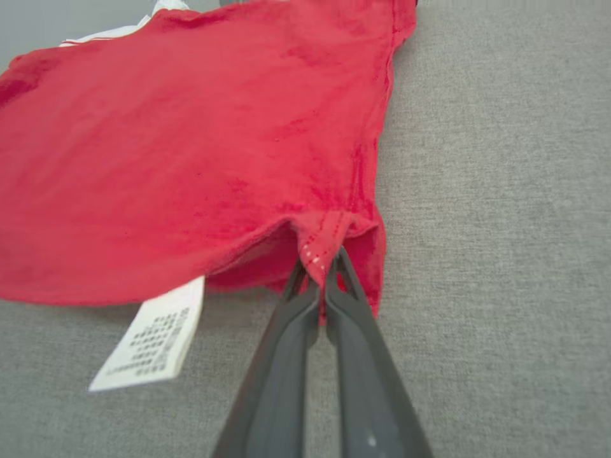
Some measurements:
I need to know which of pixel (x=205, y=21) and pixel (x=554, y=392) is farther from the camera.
pixel (x=205, y=21)
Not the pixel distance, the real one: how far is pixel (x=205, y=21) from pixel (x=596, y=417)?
37.8 cm
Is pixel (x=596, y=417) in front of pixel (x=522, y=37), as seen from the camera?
yes
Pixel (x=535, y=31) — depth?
20.9 cm
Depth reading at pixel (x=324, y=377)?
12.4 cm
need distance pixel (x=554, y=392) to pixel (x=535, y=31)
23.1 cm
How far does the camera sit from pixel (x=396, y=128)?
18.0 cm
